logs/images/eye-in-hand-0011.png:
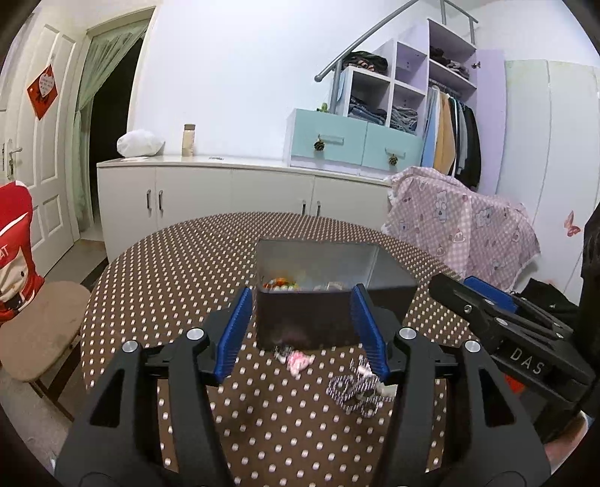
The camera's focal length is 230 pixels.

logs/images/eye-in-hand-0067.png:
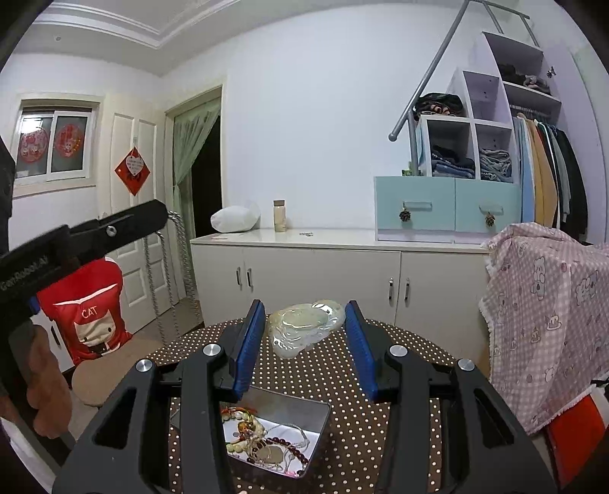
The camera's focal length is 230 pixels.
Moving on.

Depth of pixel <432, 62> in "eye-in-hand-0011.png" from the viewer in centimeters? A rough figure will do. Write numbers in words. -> ninety-six centimetres
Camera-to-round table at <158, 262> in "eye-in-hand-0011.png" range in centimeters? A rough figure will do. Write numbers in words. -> twenty-seven centimetres
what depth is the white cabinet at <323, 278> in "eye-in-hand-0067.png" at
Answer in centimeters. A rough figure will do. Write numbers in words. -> one hundred two centimetres
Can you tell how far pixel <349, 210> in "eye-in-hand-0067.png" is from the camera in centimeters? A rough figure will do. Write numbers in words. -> one hundred thirty-eight centimetres
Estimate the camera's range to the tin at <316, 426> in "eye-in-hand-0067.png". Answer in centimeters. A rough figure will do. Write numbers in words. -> twenty-one centimetres
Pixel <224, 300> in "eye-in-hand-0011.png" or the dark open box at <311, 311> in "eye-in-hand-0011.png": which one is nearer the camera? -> the dark open box at <311, 311> in "eye-in-hand-0011.png"
